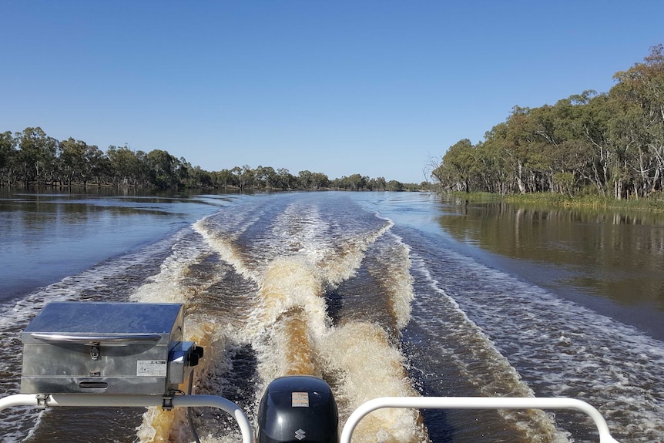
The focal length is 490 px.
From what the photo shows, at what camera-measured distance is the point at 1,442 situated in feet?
14.2

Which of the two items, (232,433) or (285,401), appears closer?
(285,401)

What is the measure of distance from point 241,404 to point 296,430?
2906mm

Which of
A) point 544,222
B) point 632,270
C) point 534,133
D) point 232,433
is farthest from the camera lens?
point 534,133

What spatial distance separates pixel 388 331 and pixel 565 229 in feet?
67.7

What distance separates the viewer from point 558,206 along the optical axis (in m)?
45.9

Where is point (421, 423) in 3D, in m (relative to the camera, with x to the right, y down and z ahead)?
(0.85, 1.90, 4.64)

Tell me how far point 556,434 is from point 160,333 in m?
4.03

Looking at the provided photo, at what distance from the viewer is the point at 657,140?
124ft

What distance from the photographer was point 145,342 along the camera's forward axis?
2279 mm

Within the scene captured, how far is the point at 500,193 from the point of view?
254 ft

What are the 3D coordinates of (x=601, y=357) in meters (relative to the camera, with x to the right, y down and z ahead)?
(3.73, 1.89, 6.81)

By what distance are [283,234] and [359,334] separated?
1222cm

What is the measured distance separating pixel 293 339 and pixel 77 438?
2950 mm

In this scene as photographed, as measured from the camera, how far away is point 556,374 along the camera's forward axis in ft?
20.4

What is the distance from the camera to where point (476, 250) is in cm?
1723

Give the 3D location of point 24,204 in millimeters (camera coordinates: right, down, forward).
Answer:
(-22283, -1227, 35594)

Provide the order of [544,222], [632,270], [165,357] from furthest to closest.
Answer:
[544,222] → [632,270] → [165,357]

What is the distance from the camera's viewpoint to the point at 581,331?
317 inches

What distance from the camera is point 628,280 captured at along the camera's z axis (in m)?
12.4

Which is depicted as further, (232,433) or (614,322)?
(614,322)

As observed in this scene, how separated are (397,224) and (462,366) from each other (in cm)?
2037

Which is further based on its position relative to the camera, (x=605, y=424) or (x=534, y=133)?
(x=534, y=133)
